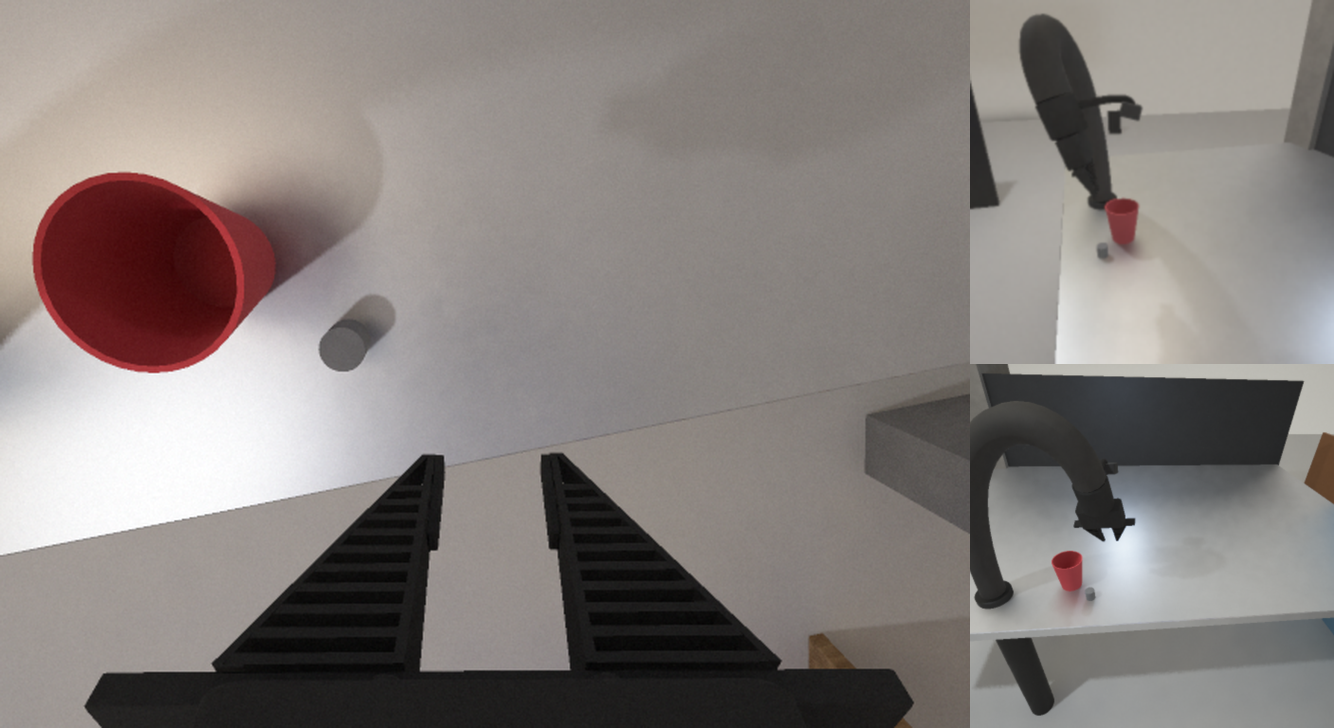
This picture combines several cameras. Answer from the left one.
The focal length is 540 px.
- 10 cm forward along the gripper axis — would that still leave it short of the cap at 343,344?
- yes
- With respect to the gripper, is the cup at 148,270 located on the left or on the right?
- left
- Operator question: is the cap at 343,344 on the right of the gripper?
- no
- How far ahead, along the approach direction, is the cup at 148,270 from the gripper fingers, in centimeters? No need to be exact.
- 15 cm
